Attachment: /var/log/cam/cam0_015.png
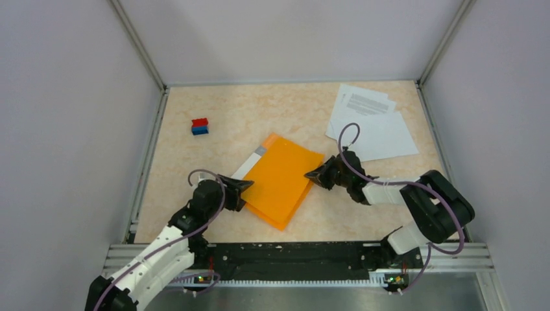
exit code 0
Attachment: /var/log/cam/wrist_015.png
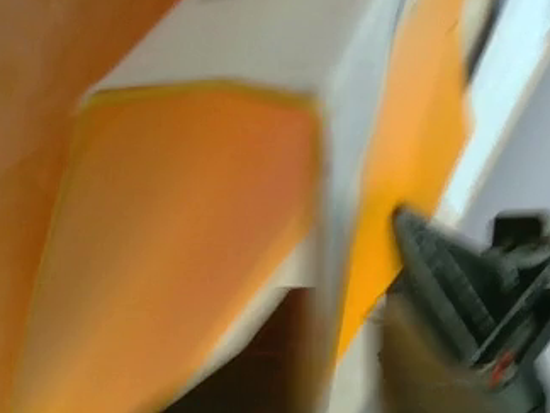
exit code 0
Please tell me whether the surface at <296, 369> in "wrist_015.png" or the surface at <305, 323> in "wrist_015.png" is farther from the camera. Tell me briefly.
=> Probably the surface at <305, 323> in "wrist_015.png".
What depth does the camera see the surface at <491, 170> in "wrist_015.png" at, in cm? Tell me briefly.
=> 88.2 cm from the camera.
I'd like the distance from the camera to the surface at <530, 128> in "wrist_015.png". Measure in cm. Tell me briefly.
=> About 88.6 cm.
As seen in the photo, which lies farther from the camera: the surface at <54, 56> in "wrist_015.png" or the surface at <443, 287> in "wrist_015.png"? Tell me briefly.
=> The surface at <443, 287> in "wrist_015.png" is further away.
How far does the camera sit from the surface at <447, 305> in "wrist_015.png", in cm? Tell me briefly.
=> It's 35.3 cm away.
